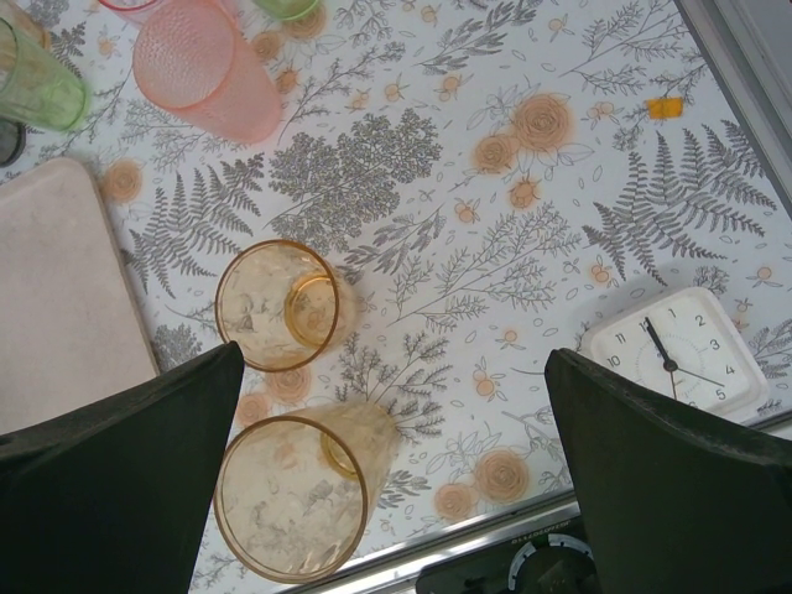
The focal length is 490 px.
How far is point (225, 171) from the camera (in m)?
0.416
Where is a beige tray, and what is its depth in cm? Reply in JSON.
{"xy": [72, 339], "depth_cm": 43.1}
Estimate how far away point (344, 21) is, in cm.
40.4
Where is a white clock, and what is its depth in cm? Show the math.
Location: (677, 345)
Endpoints: (622, 314), (764, 377)
Apparent span = sqrt((764 - 622)^2 + (377 - 314)^2) = 155 px
Physical span ≈ 9.1 cm
Distance from the camera = focal length * physical span / apparent span = 490 * 9.1 / 155 = 28.8 cm
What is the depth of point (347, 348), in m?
0.386
